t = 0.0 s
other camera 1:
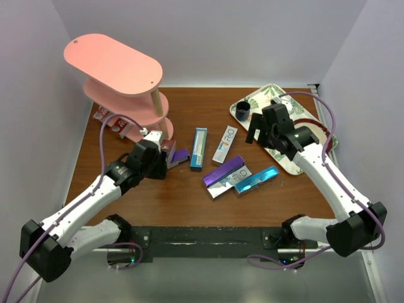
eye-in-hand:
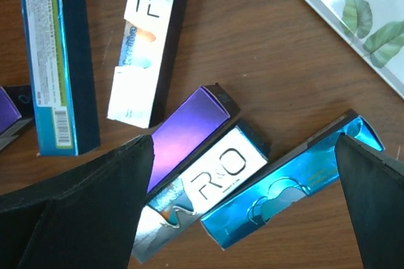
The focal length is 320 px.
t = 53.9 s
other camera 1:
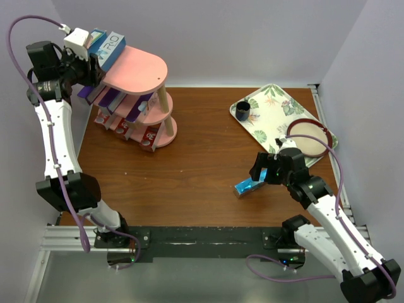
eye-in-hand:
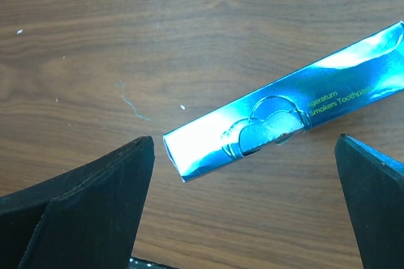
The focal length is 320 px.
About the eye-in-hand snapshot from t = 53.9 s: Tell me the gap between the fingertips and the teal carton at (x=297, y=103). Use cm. roughly 7.6 cm
